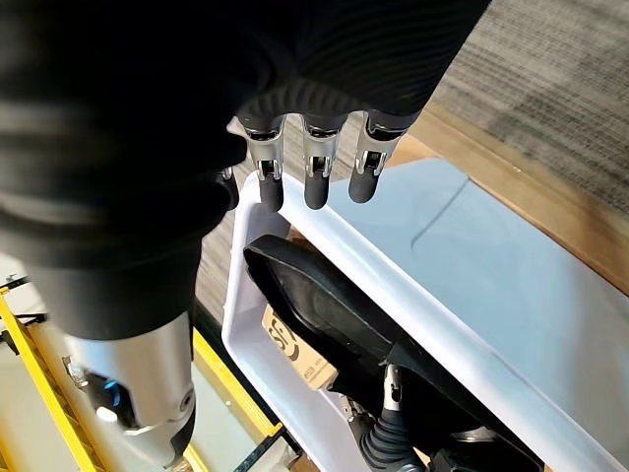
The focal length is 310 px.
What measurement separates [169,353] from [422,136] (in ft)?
1.515

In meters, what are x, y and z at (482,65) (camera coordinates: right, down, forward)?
(0.250, -0.253, 0.486)

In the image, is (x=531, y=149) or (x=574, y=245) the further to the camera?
(x=531, y=149)

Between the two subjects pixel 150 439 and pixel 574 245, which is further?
pixel 574 245

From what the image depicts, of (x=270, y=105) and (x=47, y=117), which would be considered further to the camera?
(x=270, y=105)

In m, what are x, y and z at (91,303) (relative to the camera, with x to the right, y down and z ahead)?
(-0.040, 0.012, 0.054)

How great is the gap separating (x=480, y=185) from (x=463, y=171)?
2.9 centimetres

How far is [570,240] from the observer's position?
0.401 meters

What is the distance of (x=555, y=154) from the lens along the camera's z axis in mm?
481

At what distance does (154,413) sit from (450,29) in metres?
0.106

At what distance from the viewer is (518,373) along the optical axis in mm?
206

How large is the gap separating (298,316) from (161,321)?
1.026ft

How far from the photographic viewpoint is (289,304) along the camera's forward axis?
0.361m

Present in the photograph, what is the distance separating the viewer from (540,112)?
1.544ft

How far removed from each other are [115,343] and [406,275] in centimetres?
19.6

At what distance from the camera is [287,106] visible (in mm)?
80

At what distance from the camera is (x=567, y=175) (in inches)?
19.01

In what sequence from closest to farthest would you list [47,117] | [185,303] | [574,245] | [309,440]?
1. [47,117]
2. [185,303]
3. [574,245]
4. [309,440]

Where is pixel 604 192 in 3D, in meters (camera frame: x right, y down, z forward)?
(0.416, -0.062, 0.464)

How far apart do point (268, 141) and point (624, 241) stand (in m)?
0.526

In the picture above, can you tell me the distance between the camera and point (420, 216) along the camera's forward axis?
321mm

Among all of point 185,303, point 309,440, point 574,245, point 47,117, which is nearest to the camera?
point 47,117

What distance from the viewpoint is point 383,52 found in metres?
0.066
